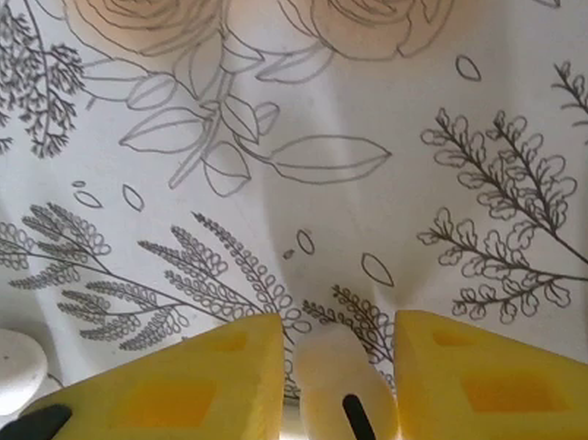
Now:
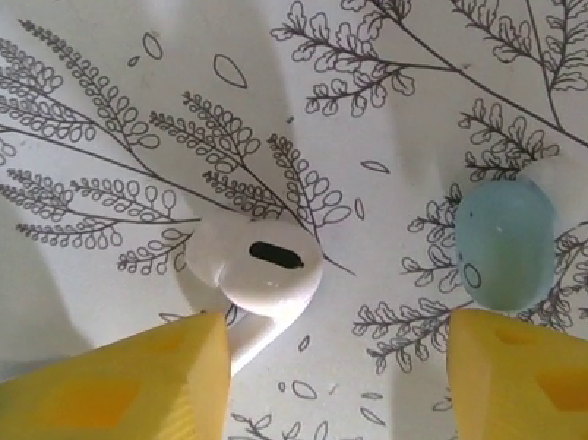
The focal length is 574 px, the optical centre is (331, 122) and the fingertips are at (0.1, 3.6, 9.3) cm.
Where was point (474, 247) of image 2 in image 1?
out of view
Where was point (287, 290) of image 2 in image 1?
out of view
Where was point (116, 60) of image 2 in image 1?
[273, 252]
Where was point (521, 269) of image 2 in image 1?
out of view
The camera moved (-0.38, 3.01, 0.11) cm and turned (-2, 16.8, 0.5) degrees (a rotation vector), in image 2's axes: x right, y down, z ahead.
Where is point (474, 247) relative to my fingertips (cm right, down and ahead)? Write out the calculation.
In image 1: out of view, so can't triangulate
Depth ~ 8.9 cm
Right of the camera = (x - centre x) * depth / focal length = (474 - 331) * 8.9 / 574 = 2.2 cm
Down from the camera = (y - centre y) * depth / focal length = (247 - 122) * 8.9 / 574 = 1.9 cm
From the fingertips = (right, down, depth) - fingertips = (2.2, 1.9, 8.9) - (0.1, 3.6, 9.3) = (2.1, -1.7, -0.4) cm
Would closing now pinch that exact spot? maybe
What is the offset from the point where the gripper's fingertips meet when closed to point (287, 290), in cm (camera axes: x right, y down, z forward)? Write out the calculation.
In image 1: out of view, so can't triangulate
Depth ~ 9.6 cm
Right of the camera = (x - centre x) * depth / focal length = (287 - 331) * 9.6 / 574 = -0.7 cm
Down from the camera = (y - centre y) * depth / focal length = (290 - 122) * 9.6 / 574 = 2.8 cm
From the fingertips = (right, down, depth) - fingertips = (-0.7, 2.8, 9.6) - (0.1, 3.6, 9.3) = (-0.8, -0.8, 0.3) cm
Would closing now pinch that exact spot? maybe
